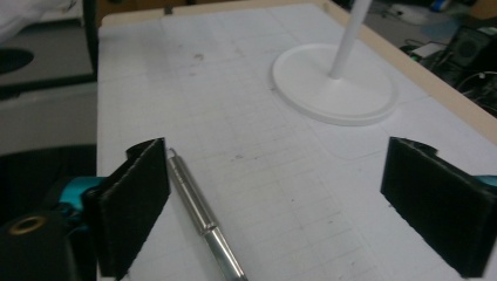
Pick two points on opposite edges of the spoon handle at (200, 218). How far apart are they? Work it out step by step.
True size ≈ 1.9 cm
Opposite edges: (194, 222), (211, 212)
Apparent size = √((211 - 194)² + (222 - 212)²) = 20 px
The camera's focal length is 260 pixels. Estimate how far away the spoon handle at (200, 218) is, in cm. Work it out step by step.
Depth = focal length · true size / apparent size = 260 · 1.9 / 20 = 24.7 cm
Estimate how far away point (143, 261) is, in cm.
22.9
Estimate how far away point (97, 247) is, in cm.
6.3
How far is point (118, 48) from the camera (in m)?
0.47
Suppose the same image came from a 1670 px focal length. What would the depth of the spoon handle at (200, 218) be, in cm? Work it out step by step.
Depth = focal length · true size / apparent size = 1670 · 1.9 / 20 = 158.7 cm
